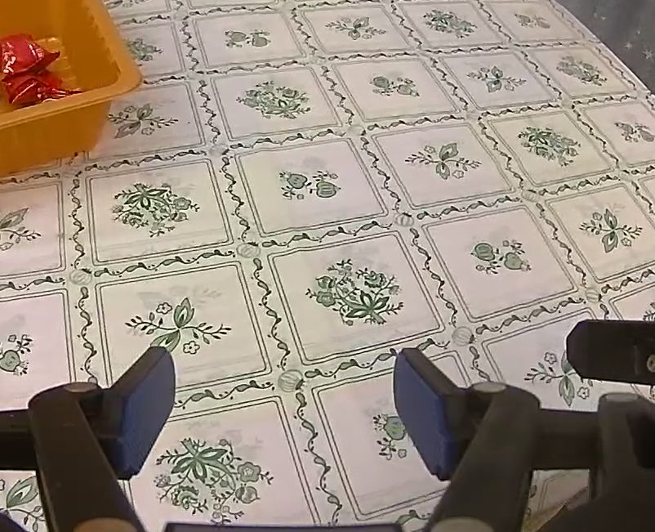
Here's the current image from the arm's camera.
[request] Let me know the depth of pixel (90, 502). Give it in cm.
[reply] 6.7 centimetres
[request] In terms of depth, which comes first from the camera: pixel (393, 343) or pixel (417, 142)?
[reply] Pixel (393, 343)
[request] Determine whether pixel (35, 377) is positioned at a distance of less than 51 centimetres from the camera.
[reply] Yes
